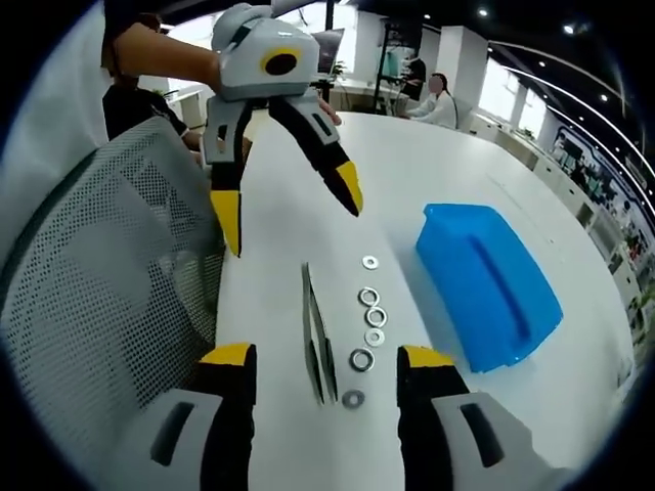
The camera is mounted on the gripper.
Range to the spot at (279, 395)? ~12.5 centimeters
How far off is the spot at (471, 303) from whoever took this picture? ~14.3 centimeters
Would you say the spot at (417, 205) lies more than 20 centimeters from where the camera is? yes
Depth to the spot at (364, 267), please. ~20.8 centimeters
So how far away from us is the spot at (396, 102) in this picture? ~191.4 centimeters
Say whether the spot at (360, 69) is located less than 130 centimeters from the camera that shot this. no
